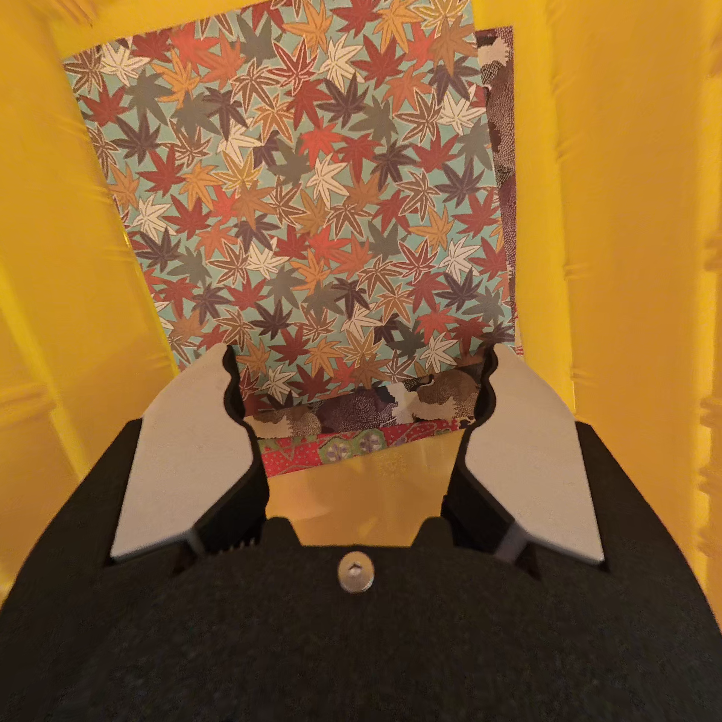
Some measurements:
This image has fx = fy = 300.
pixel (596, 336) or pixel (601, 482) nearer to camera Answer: pixel (601, 482)
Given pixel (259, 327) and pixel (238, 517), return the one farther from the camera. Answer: pixel (259, 327)
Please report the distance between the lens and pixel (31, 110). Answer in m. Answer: 0.102 m
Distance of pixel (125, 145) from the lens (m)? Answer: 0.121 m
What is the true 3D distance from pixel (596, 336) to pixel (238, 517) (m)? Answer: 0.143 m
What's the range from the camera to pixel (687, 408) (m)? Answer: 0.097 m
